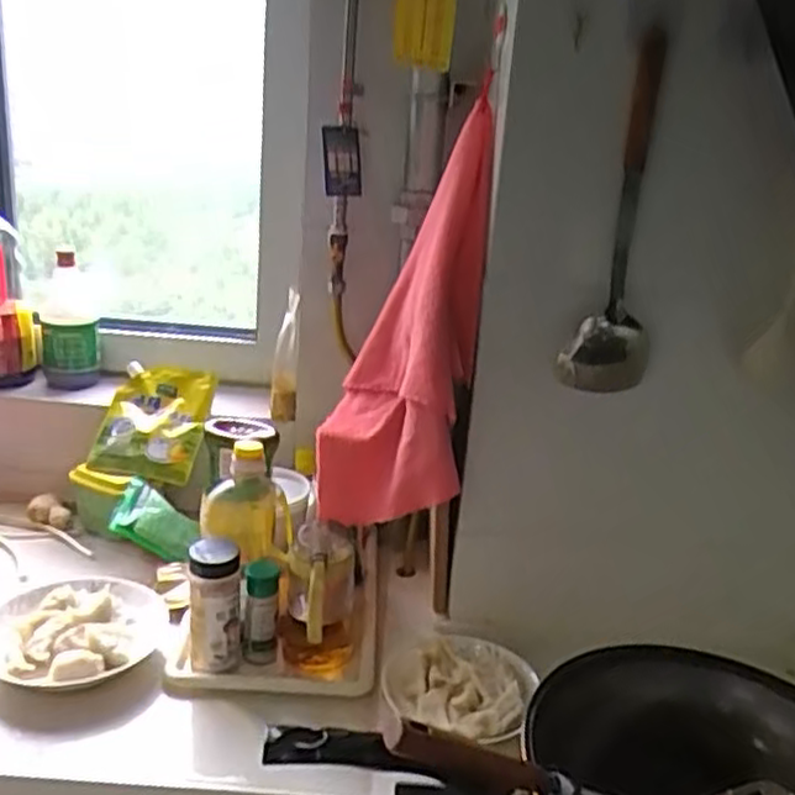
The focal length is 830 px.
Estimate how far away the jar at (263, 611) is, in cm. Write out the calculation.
Endpoints: (263, 558), (258, 664)
Real span ≈ 12.6 cm
Apparent span = √((263 − 258)² + (664 − 558)²) = 106 px
Depth = focal length × real span ÷ apparent span = 830 × 12.6 ÷ 106 = 98.7 cm
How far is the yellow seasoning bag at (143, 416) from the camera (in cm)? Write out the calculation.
Endpoints: (168, 367), (136, 477)
Real span ≈ 18.0 cm
Apparent span = √((168 − 136)² + (477 − 367)²) = 115 px
Depth = focal length × real span ÷ apparent span = 830 × 18.0 ÷ 115 = 129.9 cm
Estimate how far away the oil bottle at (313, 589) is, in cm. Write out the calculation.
Endpoints: (320, 522), (314, 677)
Real span ≈ 18.2 cm
Apparent span = √((320 − 314)² + (677 − 522)²) = 155 px
Depth = focal length × real span ÷ apparent span = 830 × 18.2 ÷ 155 = 97.5 cm
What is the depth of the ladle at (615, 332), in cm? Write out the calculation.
Endpoints: (665, 24), (569, 387)
Real span ≈ 38.5 cm
Apparent span = √((665 − 569)² + (387 − 24)²) = 375 px
Depth = focal length × real span ÷ apparent span = 830 × 38.5 ÷ 375 = 85.2 cm
